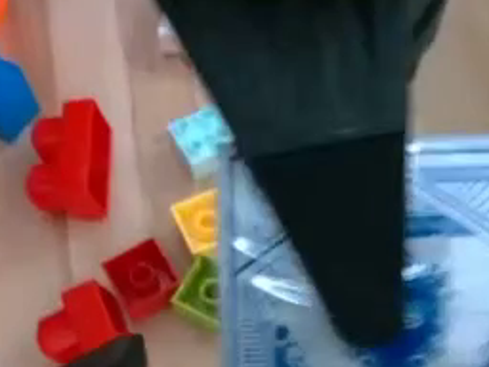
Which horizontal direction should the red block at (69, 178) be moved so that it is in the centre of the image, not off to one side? Right
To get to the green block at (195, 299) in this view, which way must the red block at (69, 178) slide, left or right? Right
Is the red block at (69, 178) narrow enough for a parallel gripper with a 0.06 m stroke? Yes
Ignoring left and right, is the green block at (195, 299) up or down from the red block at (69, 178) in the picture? Down
